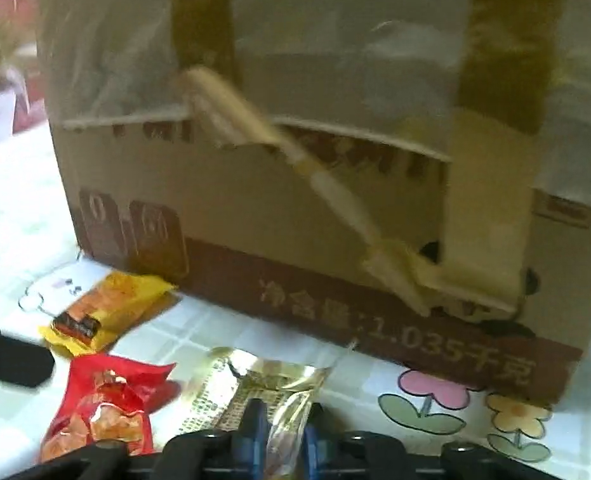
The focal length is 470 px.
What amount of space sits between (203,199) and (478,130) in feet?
0.399

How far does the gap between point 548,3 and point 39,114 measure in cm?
68.3

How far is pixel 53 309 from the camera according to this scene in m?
0.237

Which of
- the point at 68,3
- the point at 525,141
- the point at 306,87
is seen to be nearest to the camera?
the point at 525,141

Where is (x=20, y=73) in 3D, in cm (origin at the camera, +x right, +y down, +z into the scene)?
(-38.7, -25.2, 56.9)

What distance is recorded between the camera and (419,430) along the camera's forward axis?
17.1cm

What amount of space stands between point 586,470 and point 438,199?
0.122 meters

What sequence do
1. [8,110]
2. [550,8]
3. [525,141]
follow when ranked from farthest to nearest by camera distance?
1. [8,110]
2. [525,141]
3. [550,8]

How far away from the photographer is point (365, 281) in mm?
189

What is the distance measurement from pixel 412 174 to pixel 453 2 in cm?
6.0

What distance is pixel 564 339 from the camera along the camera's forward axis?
15.7 centimetres

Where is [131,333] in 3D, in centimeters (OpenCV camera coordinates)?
(-8.2, 4.5, 22.4)

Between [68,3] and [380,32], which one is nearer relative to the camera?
[380,32]

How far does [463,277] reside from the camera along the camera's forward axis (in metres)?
0.116

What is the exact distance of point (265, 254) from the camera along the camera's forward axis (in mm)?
208

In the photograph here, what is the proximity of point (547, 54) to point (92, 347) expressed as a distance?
21.6 centimetres

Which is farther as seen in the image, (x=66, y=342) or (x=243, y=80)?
(x=66, y=342)

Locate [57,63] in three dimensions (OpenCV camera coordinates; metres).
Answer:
(-0.119, -0.094, 0.209)

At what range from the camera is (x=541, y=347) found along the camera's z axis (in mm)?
164

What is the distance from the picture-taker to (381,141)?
15.6 cm

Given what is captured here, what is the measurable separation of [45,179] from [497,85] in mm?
402

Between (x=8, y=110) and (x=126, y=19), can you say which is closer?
(x=126, y=19)

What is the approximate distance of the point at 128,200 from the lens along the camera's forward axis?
233mm
